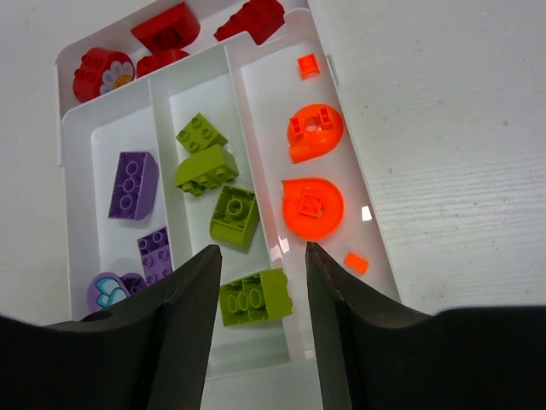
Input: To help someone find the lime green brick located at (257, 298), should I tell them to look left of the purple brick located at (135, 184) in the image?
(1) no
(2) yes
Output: 1
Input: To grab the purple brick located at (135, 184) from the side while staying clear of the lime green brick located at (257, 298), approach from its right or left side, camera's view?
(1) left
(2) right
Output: 1
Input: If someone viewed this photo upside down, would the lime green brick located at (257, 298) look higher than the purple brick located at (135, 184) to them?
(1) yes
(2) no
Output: 1
